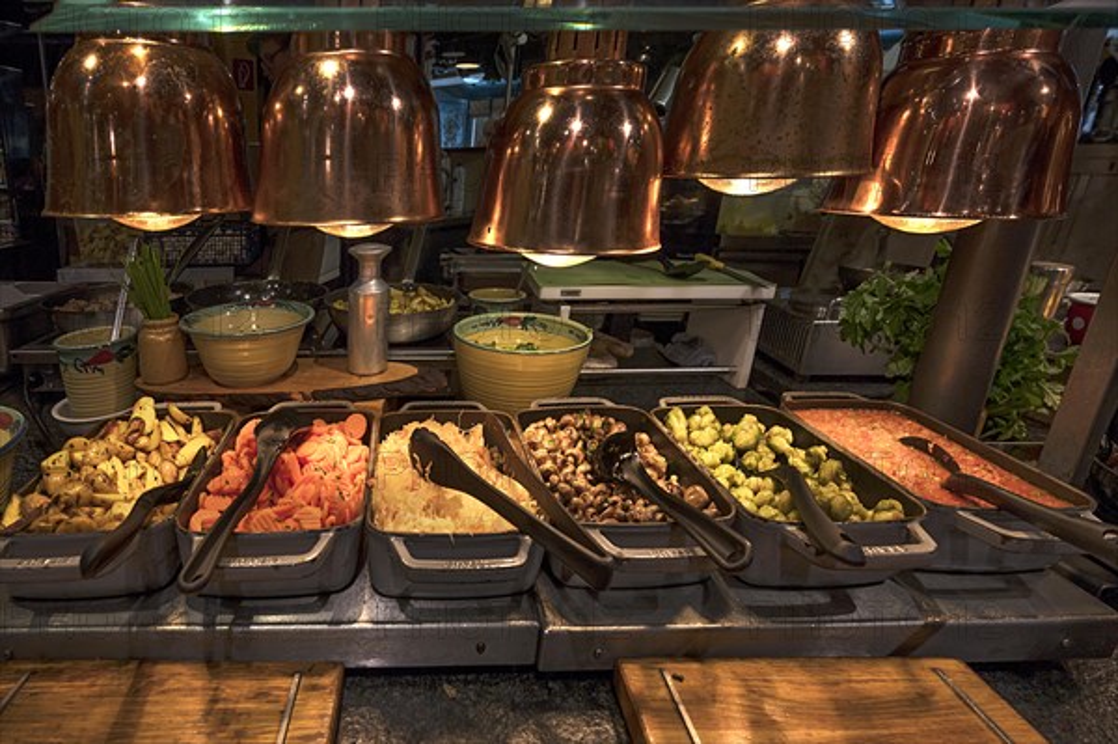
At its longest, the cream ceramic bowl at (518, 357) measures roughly 214 millimeters.
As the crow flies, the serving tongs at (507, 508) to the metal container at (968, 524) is 537 millimeters.
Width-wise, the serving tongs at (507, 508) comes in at 55 millimeters.
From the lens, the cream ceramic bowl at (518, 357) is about 1139 millimeters away.
